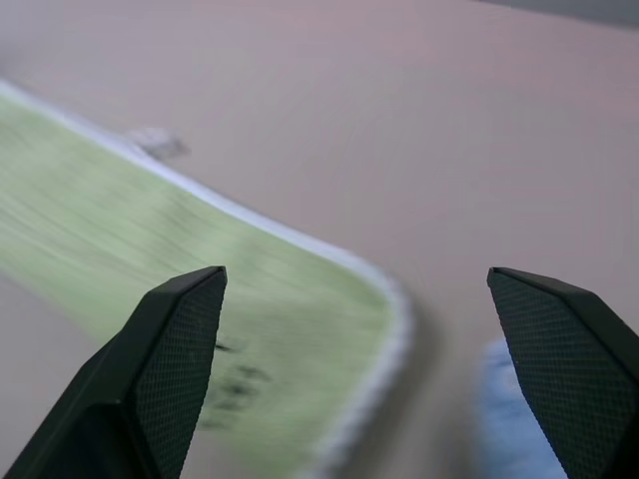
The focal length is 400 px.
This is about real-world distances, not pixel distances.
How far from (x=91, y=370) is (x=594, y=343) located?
82mm

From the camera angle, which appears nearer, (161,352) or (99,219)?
(161,352)

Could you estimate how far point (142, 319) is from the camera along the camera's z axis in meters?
0.069

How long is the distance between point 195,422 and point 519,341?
0.073m

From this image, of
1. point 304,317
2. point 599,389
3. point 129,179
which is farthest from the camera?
point 129,179

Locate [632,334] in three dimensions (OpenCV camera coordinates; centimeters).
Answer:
(5.4, 1.6, 6.5)

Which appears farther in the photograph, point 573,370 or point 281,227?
point 281,227

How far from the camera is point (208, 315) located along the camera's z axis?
9.0 cm

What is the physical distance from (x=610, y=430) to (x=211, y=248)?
0.184 m

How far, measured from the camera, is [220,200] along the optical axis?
0.768 ft

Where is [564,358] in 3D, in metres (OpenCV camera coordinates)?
(0.047, 0.022, 0.072)

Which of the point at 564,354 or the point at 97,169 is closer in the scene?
the point at 564,354

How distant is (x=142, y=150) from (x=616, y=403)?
0.912ft

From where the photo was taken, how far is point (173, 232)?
22.3cm

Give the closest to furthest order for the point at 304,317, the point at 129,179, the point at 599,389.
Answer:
the point at 599,389, the point at 304,317, the point at 129,179

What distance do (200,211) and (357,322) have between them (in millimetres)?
115

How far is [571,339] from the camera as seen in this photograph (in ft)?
0.231

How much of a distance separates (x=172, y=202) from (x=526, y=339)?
205 mm

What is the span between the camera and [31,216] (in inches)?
9.41

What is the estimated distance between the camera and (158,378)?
6.4cm

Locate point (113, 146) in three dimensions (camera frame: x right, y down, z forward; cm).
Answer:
(-13.8, -6.5, 27.1)

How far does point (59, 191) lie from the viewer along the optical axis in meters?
0.249

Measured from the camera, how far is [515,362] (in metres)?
0.091
